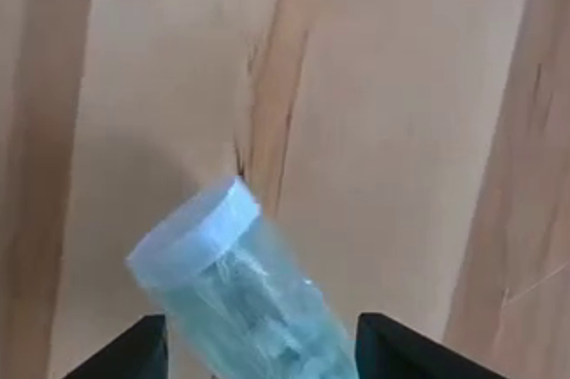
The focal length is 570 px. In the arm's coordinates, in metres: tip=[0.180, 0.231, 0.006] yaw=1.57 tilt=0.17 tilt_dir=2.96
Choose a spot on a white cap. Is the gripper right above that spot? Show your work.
White cap: at (181, 258)
Spot straight below the gripper: (268, 321)
Error right in the image: about -0.017 m
Error up in the image: about 0.014 m
Image right, in the arm's axes = (cos(yaw), sin(yaw)) = (cos(1.57), sin(1.57)) = (0.001, 1.000)
Image up, in the arm's axes = (-sin(yaw), cos(yaw)) = (-1.000, 0.001)
Move = error right * image right + error up * image up = -0.017 * (0.001, 1.000) + 0.014 * (-1.000, 0.001) = (-0.014, -0.017) m
Target = tip + move = (0.180, 0.231) + (-0.014, -0.017) = (0.166, 0.214) m
Distance to move = sqrt((-0.014)^2 + (-0.017)^2) = 0.022 m
Lined up (within 0.02 m)? 0.022 >= 0.02, so no
